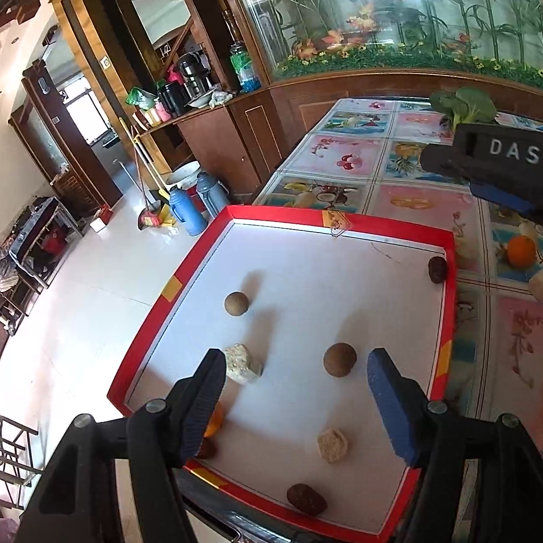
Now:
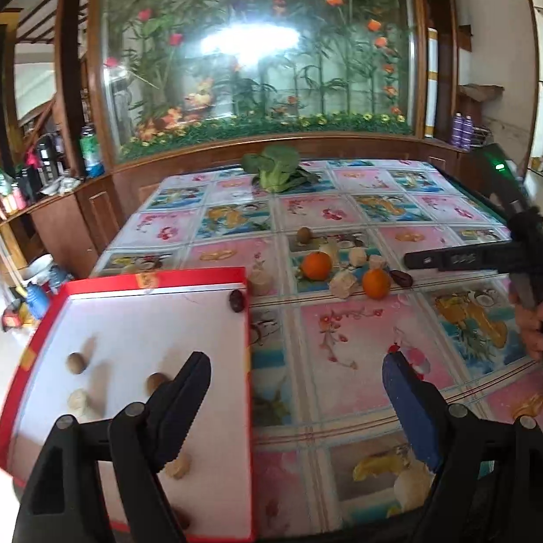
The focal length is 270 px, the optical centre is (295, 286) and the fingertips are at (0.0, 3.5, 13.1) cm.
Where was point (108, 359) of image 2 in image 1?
[275, 305]
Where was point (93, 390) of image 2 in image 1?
[253, 342]
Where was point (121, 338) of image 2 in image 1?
[293, 282]
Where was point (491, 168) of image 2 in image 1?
out of view
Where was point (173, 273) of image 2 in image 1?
[367, 218]
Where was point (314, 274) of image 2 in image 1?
[518, 262]
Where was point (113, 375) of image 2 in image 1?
[280, 328]
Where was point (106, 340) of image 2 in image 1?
[273, 281]
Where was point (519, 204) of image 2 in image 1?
out of view
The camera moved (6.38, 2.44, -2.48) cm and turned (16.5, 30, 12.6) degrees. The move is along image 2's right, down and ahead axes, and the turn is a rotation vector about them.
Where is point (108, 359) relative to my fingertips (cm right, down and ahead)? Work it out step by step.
Match in image 1: (275, 305)
Lens distortion: too large to triangulate
Depth ≈ 20.9 cm
Right of the camera ≈ -18.2 cm
Down from the camera ≈ 7.1 cm
Offset = (right, down, depth) - fingertips = (-18.2, 7.1, 20.9) - (0.0, 3.5, 13.1) = (-18.2, 3.6, 7.8) cm
Would closing now pinch that exact spot? no
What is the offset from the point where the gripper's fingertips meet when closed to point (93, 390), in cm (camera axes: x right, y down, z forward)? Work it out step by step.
Match in image 1: (253, 342)
Lens distortion: too large to triangulate
Depth ≈ 18.0 cm
Right of the camera ≈ -18.4 cm
Down from the camera ≈ 9.5 cm
Offset = (right, down, depth) - fingertips = (-18.4, 9.5, 18.0) - (0.0, 3.5, 13.1) = (-18.4, 6.0, 4.9) cm
Would closing now pinch that exact spot? no
